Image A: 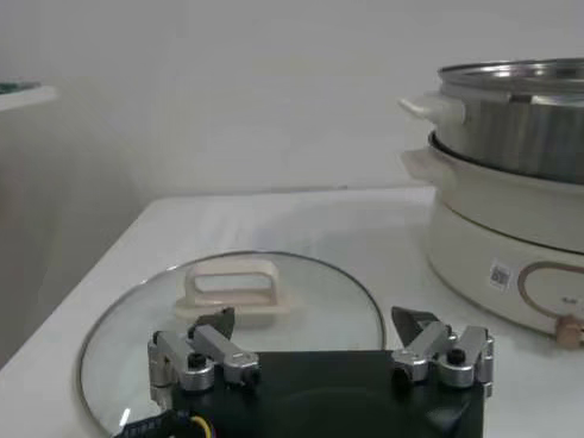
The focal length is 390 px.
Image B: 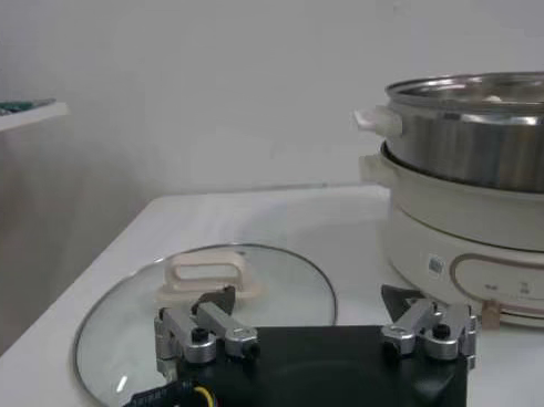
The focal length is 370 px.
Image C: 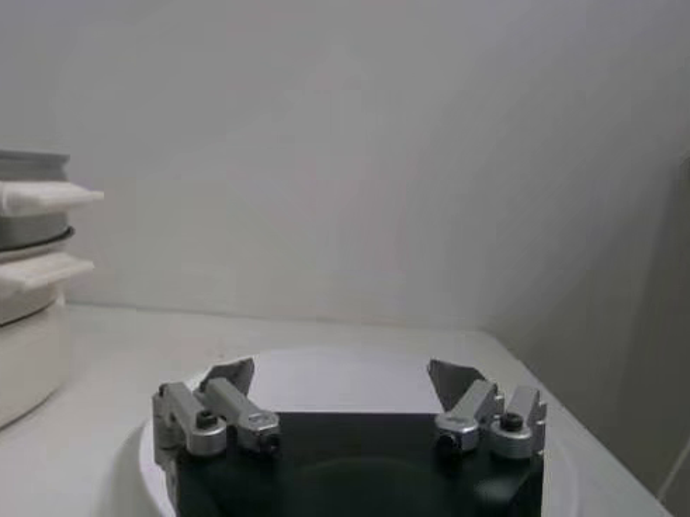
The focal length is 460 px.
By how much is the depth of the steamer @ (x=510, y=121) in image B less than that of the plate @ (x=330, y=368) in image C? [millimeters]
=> 210
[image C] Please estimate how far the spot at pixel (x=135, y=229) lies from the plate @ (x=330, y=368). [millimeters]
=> 373
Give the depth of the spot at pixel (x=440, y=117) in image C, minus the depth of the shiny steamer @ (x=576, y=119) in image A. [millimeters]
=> 364
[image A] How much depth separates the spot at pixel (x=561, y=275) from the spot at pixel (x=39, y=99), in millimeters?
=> 205
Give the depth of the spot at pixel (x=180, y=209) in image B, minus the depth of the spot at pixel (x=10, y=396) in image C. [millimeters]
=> 357
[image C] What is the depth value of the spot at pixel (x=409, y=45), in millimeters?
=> 614
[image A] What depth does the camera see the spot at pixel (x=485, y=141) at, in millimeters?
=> 330
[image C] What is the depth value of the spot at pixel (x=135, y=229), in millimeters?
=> 657
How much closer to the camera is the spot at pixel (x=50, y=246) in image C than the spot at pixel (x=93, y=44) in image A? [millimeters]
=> 258
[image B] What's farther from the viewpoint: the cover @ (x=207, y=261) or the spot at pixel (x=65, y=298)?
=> spot at pixel (x=65, y=298)
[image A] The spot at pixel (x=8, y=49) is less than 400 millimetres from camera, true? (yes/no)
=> No
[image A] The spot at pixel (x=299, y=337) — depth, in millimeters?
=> 364
